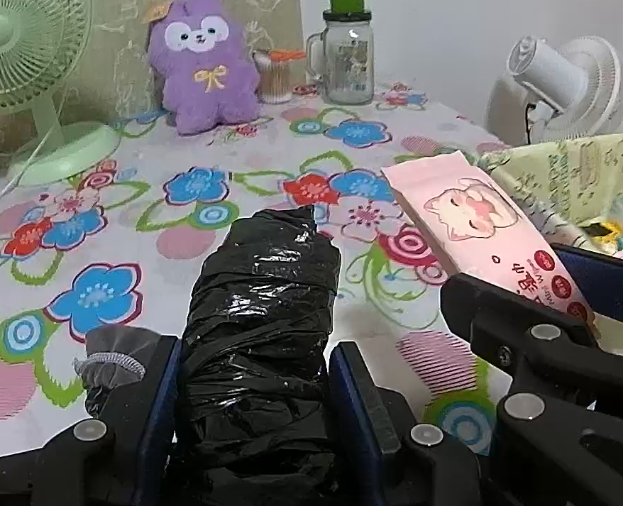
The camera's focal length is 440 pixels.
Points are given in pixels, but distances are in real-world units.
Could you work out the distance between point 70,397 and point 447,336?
The actual distance between point 70,397 and point 447,336 is close to 0.249 m.
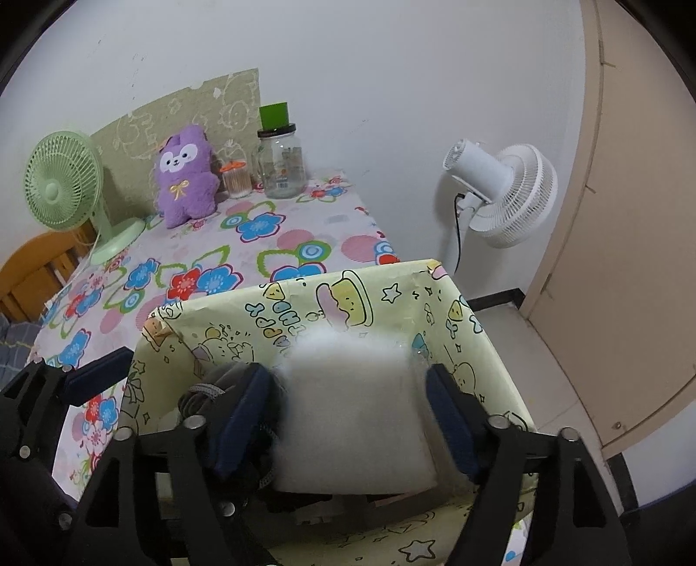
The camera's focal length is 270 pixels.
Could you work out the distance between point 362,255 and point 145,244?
The actual distance between point 362,255 and point 145,244 is close to 0.437 m.
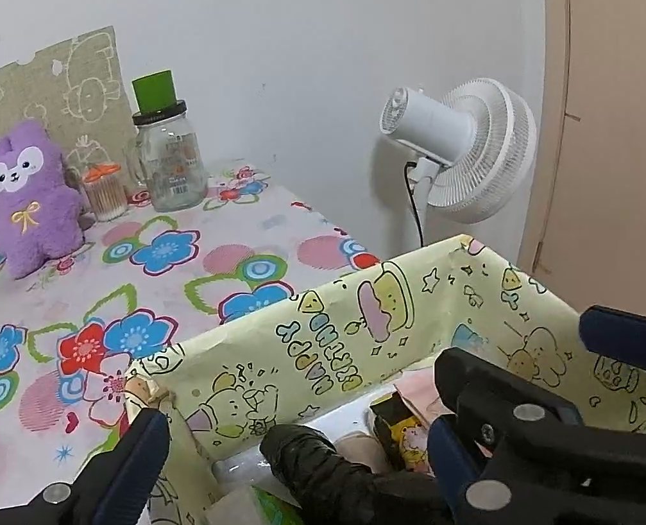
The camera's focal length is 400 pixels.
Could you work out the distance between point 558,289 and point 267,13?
The actual distance between point 558,289 and point 267,13 is close to 1.130 m.
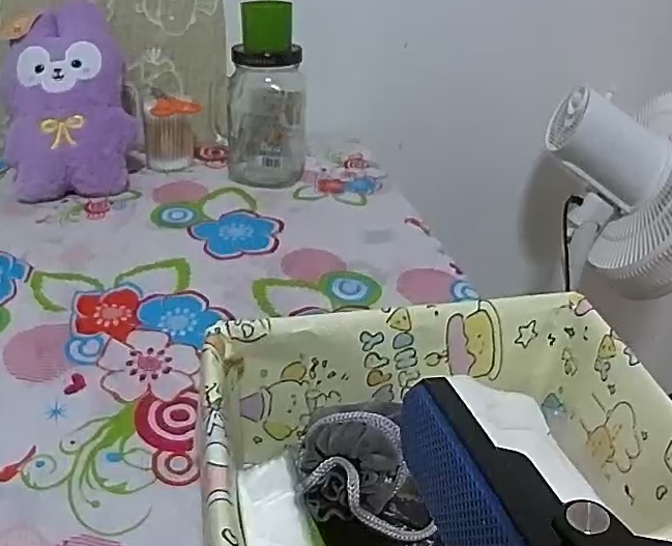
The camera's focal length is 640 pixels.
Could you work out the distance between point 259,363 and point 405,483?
The actual distance between point 259,363 and point 405,483 is close to 0.091 m.
